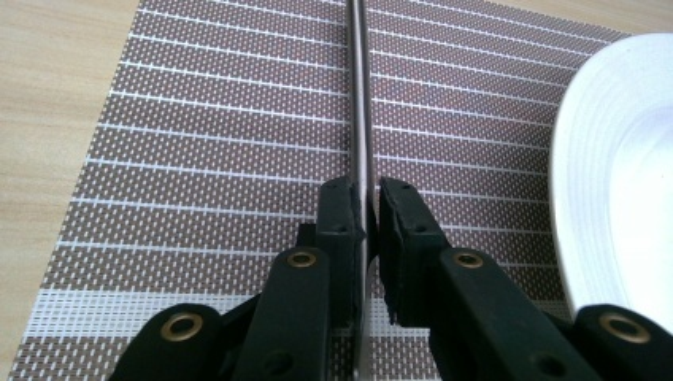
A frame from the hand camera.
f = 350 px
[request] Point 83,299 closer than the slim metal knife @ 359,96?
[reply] yep
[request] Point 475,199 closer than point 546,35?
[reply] yep
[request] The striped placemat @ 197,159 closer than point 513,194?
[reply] yep
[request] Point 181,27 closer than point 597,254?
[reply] nope
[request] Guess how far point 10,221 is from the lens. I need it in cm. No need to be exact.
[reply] 9
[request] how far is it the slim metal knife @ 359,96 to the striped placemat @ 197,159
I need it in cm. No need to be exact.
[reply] 6
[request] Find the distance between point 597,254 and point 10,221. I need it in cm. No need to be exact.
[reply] 16
